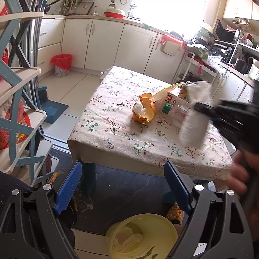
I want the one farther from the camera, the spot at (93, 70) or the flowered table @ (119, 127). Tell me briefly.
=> Probably the spot at (93, 70).
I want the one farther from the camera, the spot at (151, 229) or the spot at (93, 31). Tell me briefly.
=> Probably the spot at (93, 31).
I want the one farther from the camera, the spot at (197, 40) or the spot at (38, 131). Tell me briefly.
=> Probably the spot at (197, 40).
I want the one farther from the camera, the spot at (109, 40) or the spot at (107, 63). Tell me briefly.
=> Probably the spot at (107, 63).
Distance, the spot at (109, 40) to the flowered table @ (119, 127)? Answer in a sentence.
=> It comes to 131.3 cm.
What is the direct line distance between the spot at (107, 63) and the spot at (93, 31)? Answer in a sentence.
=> I get 45.9 cm.
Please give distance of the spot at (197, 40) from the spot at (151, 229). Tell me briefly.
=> 213.2 cm
